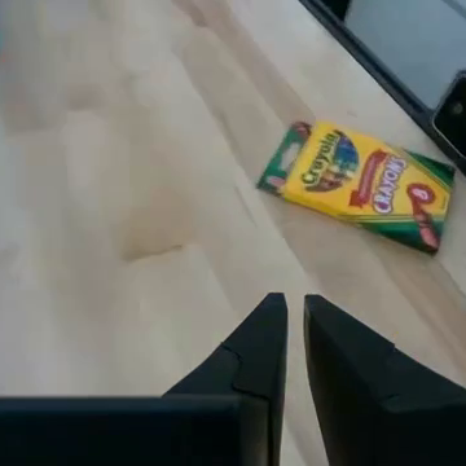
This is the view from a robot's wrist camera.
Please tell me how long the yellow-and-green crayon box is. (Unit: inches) 4.5 inches
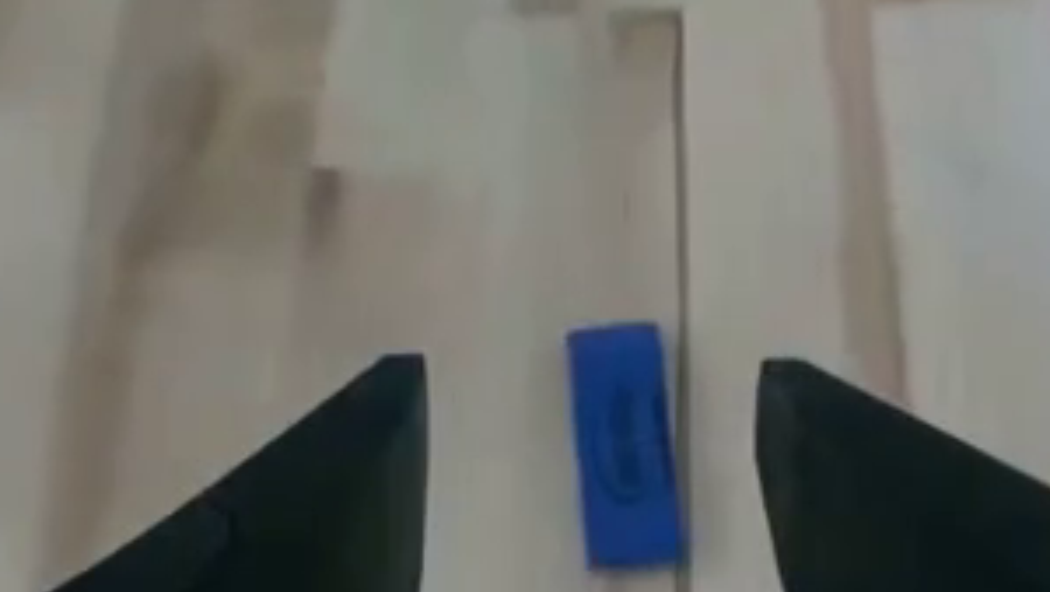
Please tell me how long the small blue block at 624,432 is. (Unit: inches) 1.9 inches
